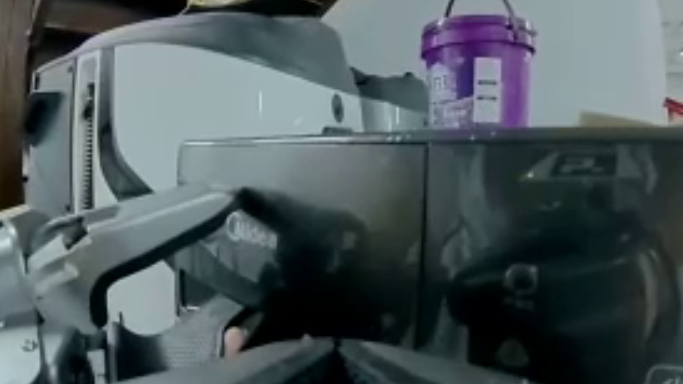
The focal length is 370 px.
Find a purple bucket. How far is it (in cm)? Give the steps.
Location: (474, 58)
Edge pixels: (422, 53), (532, 53)
Apparent size = 532 − 422 = 110 px
True size ≈ 15.2 cm
Depth = focal length × true size / apparent size = 370 × 15.2 / 110 = 51.1 cm
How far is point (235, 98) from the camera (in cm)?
51.5
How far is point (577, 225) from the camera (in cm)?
10.9
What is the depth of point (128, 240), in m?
0.16
